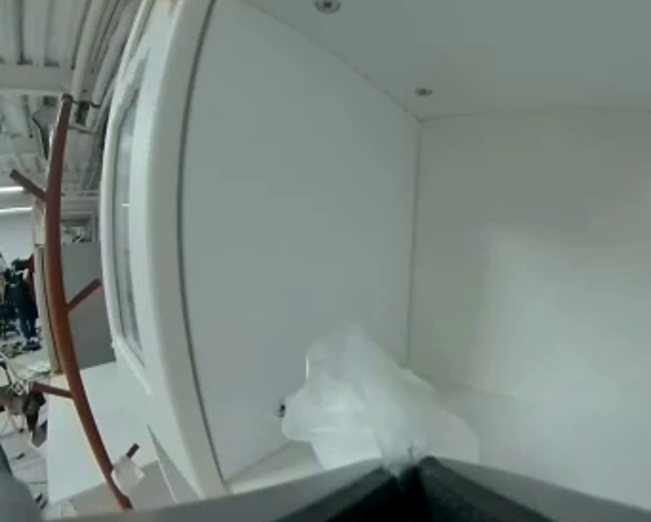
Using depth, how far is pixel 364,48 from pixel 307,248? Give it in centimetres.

16 cm

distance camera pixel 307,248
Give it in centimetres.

Depth: 21 cm.

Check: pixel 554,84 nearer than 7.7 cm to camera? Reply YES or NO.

NO

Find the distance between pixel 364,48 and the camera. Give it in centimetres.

20 cm from the camera.

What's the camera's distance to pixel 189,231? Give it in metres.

Approximately 0.16 m.

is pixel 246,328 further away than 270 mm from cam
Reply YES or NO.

NO

